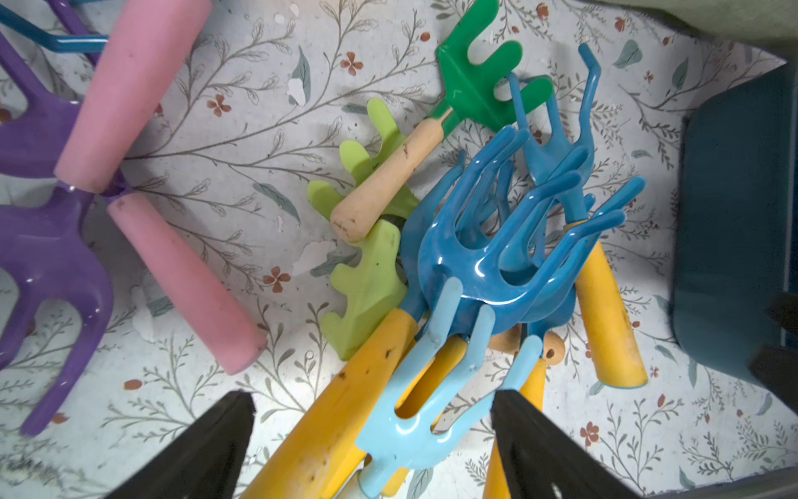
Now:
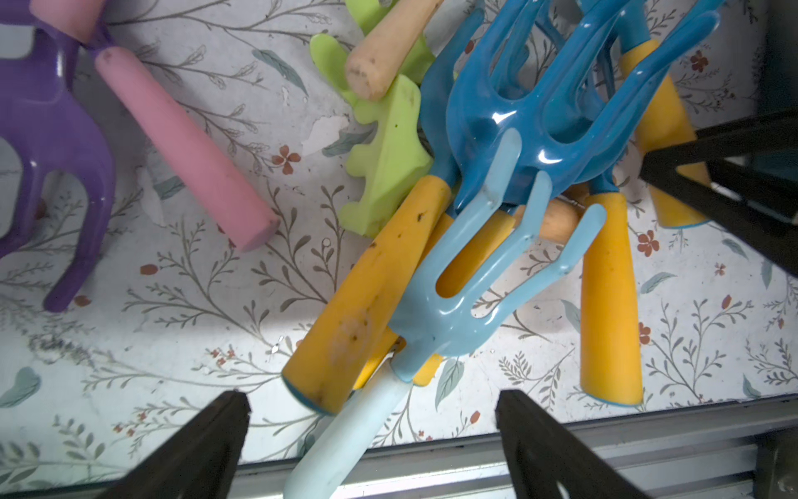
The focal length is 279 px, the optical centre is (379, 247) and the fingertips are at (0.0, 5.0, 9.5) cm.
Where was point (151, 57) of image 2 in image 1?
[158, 188]
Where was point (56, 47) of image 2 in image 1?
[73, 200]
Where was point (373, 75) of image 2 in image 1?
[353, 230]
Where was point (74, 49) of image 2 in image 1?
[89, 198]
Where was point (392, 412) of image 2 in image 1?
out of view
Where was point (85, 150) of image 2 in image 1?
[84, 279]
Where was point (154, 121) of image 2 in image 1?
[157, 259]
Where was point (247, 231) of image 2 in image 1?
[235, 358]
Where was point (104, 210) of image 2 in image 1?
[96, 334]
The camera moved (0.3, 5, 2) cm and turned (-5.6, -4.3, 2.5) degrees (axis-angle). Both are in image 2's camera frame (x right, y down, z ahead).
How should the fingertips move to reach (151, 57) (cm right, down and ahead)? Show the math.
Match in image 1: (158, 188)
Lens distortion: small
With the camera's turn undone = (158, 188) rotated by (5.6, 4.3, -2.5) degrees = (183, 172)
Parallax in y = 172 - 57 = 115 px
Pixels from centre = 172 - 247 = -75 px
Depth = (focal length * move down - pixels from centre * move ahead) / parallax = (279 * 5 - (-75) * 2) / 115 = (1395 - (-150)) / 115 = 1545 / 115 = 13.4 cm
Right of the camera ≈ -10.9 cm
Down from the camera ≈ -8.6 cm
Offset = (right, down, depth) - fingertips = (-10.9, -8.6, 13.4) - (0.0, 5.0, 9.5) = (-10.9, -13.6, 3.9) cm
If I closed now, would that point be between the fingertips? no
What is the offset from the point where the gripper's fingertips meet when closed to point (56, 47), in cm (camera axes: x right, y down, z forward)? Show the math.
Match in image 1: (73, 200)
Lens distortion: small
With the camera's turn undone = (73, 200) rotated by (5.6, 4.3, -2.5) degrees = (109, 188)
Parallax in y = 188 - 47 = 141 px
Pixels from centre = 188 - 247 = -59 px
Depth = (focal length * move down - pixels from centre * move ahead) / parallax = (279 * 5 - (-59) * 2) / 141 = (1395 - (-118)) / 141 = 1513 / 141 = 10.7 cm
Right of the camera ≈ -12.5 cm
Down from the camera ≈ -7.2 cm
Offset = (right, down, depth) - fingertips = (-12.5, -7.2, 10.7) - (0.0, 5.0, 9.5) = (-12.5, -12.2, 1.2) cm
If I closed now, would that point be between the fingertips? no
